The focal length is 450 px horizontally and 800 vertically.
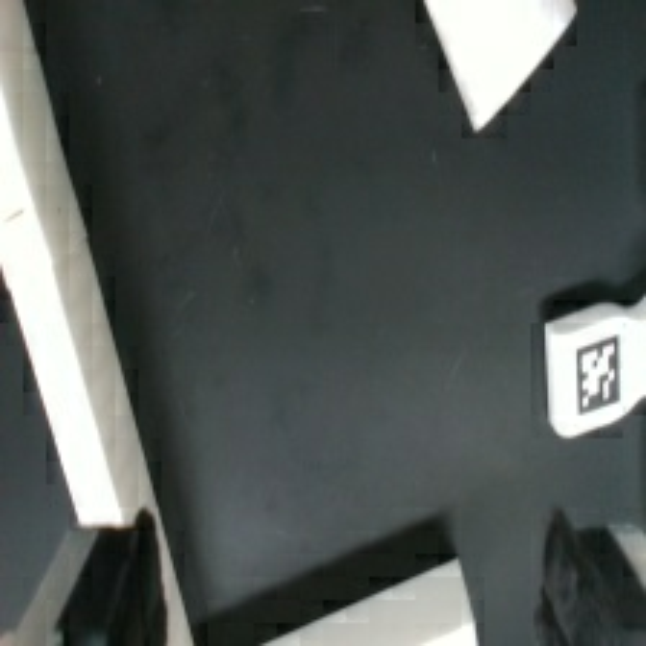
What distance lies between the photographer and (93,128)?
8.36 inches

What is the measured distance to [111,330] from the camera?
0.745 feet

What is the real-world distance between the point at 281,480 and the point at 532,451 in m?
0.133

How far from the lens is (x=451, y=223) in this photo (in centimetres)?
22.0

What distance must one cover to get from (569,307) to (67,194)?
243 mm

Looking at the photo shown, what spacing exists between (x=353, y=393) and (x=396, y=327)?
0.029m

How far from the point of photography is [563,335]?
0.727ft

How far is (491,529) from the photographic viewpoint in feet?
0.816

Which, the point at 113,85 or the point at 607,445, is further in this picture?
the point at 607,445

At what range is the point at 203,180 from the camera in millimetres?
217

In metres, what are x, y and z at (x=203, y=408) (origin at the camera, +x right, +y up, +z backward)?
(-0.064, -0.026, -0.236)

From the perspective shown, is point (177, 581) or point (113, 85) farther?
point (177, 581)

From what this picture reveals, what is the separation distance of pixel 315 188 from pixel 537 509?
0.505ft

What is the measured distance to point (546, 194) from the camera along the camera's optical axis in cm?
21.7

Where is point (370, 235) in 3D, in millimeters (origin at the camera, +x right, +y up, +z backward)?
(21, 23, -220)

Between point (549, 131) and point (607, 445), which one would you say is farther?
point (607, 445)

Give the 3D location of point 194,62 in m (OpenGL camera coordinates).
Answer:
(-0.060, 0.065, -0.207)

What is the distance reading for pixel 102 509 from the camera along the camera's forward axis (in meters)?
0.213

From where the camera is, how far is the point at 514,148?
8.41 inches

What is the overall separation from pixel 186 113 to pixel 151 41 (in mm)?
22

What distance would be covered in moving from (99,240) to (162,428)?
0.061m
